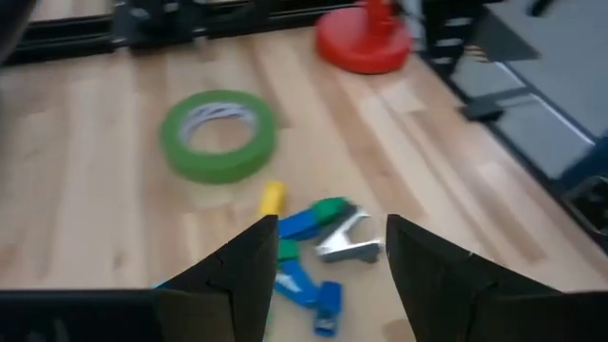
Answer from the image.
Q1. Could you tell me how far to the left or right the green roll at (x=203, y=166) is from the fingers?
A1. 10.8 centimeters to the left

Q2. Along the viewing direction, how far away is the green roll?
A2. 29.3 centimeters

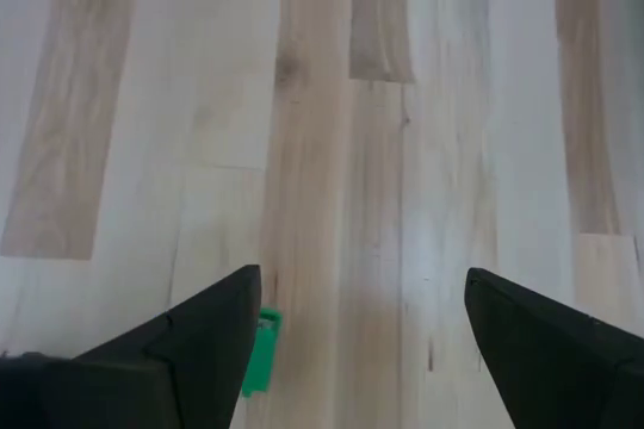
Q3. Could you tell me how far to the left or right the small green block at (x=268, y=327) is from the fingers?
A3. 3.9 centimeters to the left

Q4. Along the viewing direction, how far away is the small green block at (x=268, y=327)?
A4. 18.1 centimeters

